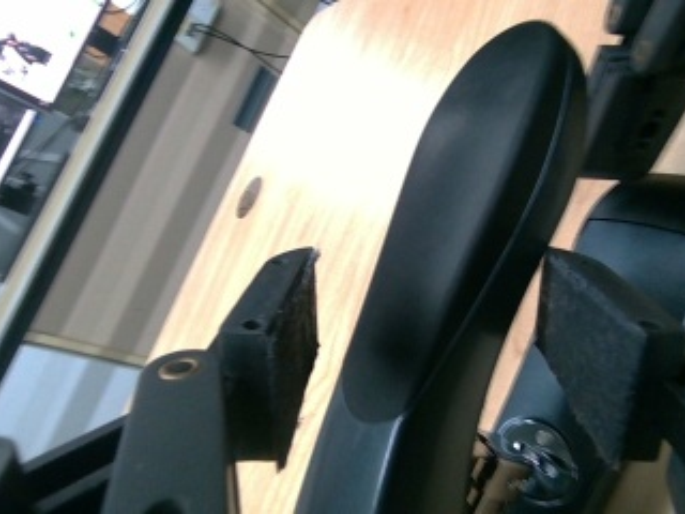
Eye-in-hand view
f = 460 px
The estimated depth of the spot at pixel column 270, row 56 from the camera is 1.487m.
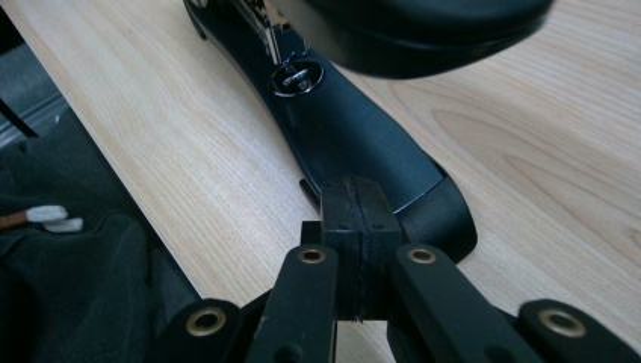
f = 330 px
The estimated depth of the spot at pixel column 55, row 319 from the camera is 0.199m.
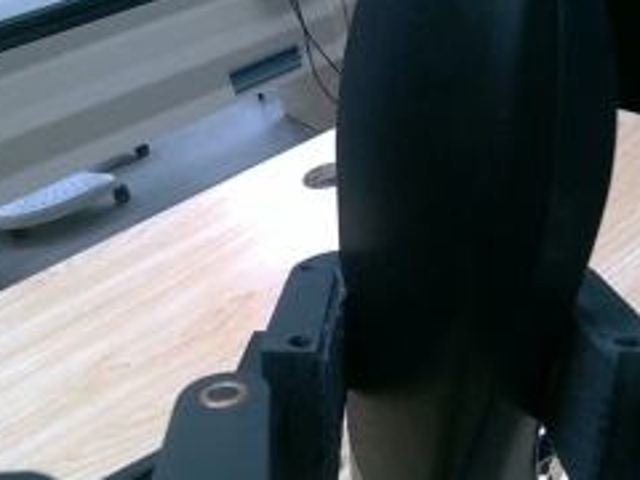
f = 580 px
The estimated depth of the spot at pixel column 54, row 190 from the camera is 1.874m.
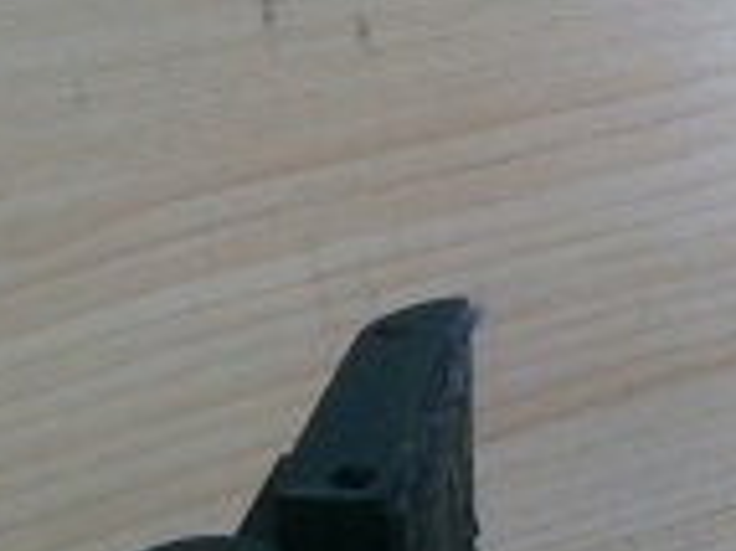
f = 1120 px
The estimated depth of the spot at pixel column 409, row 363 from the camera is 0.094m.
